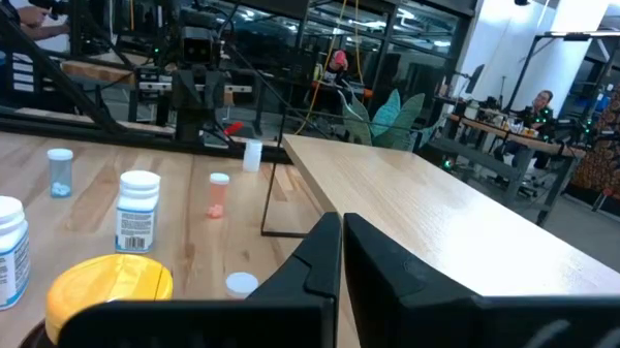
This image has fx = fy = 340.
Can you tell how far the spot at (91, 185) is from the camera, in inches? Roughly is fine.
It's 20 in away.
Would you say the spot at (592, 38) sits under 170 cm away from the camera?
No.
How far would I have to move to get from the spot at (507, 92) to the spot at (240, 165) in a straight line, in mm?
I'd say 4738 mm.
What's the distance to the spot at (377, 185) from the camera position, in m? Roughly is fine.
Looks like 0.31 m.
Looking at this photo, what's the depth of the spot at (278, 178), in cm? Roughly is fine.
69 cm from the camera.
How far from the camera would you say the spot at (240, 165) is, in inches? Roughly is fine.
Somewhere near 28 in.
